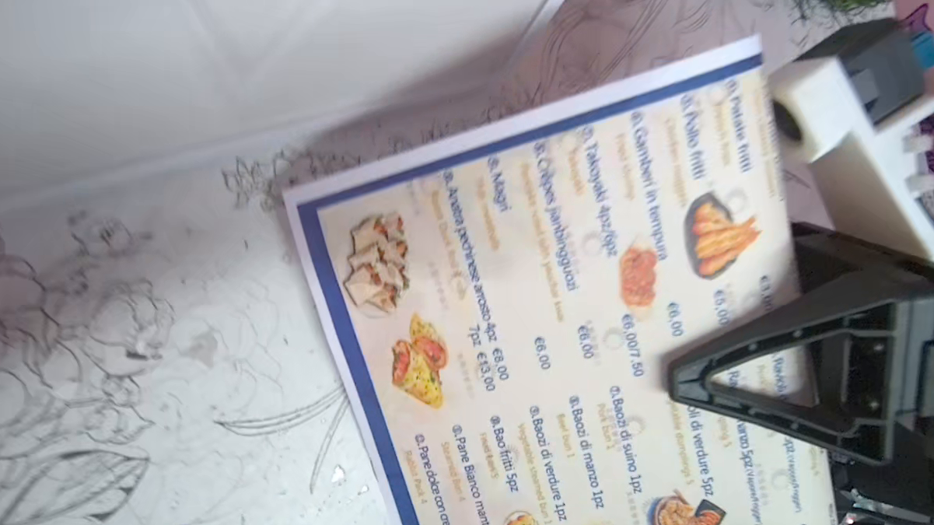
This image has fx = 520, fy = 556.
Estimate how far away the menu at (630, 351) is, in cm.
21.1
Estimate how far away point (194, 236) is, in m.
0.204
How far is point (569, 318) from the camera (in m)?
0.209
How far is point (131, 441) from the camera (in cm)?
19.1
